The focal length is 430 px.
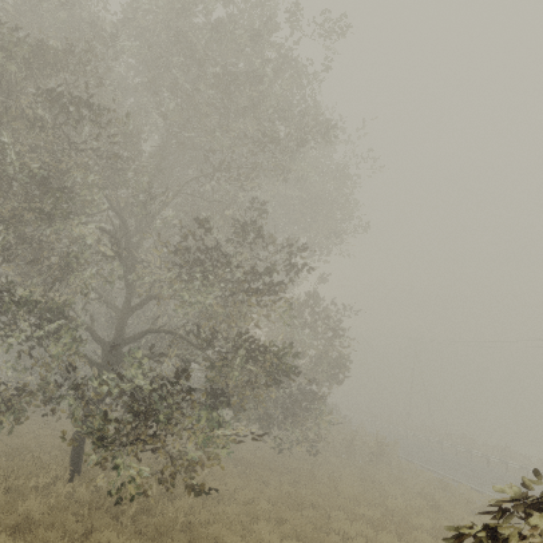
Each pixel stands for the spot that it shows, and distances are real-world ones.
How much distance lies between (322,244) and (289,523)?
1456 centimetres

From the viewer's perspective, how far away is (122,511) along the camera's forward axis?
1094cm

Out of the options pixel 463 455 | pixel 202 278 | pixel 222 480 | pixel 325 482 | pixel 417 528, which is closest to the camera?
pixel 202 278

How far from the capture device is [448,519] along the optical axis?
50.6ft

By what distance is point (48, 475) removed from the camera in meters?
11.8

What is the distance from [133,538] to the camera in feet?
30.5

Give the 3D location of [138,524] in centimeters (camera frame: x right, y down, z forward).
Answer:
(-316, 599, 1058)

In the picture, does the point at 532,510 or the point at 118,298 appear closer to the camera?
the point at 532,510

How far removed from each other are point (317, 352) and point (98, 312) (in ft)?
36.9

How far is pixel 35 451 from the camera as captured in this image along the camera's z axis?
15030mm

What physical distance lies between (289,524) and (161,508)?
3.42 m

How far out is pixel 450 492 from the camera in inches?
794

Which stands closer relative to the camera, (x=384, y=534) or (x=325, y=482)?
(x=384, y=534)

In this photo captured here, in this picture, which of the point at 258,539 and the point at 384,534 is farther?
the point at 384,534

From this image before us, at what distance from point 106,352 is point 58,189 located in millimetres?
6258

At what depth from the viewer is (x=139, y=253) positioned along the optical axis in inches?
561

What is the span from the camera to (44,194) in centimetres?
964

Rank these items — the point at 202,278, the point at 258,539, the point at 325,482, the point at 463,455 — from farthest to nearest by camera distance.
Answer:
the point at 463,455 > the point at 325,482 > the point at 202,278 > the point at 258,539

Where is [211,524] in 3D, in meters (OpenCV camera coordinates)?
(-1.46, 6.22, 10.96)

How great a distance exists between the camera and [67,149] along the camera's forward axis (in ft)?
33.8
